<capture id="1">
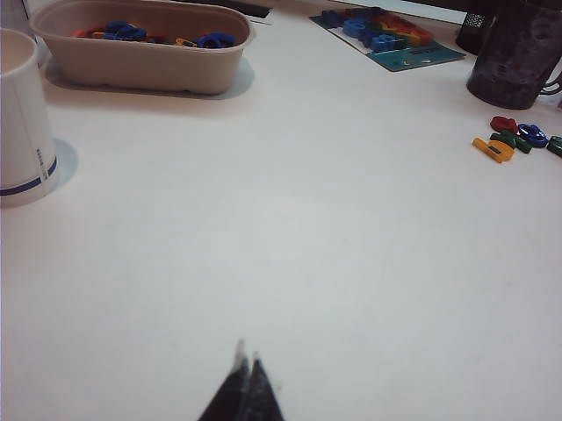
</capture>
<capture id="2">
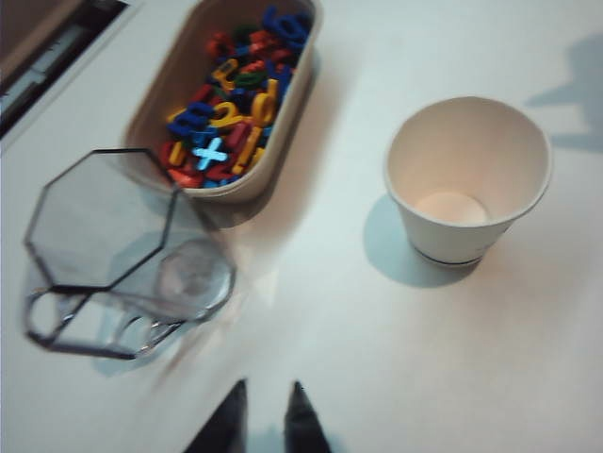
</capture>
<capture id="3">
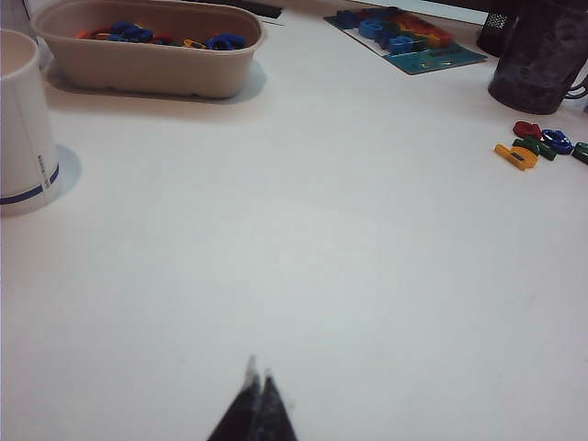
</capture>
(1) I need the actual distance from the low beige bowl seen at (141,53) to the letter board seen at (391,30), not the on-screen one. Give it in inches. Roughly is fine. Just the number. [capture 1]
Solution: 13
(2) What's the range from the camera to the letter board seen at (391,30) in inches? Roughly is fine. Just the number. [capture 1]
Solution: 20
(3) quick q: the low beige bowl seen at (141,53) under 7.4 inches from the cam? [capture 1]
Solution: no
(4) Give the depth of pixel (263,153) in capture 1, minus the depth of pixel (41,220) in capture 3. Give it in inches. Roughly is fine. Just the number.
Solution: 3
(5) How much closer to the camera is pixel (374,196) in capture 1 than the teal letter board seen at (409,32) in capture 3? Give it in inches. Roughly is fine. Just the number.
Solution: 9
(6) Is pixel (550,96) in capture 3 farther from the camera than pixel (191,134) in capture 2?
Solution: yes
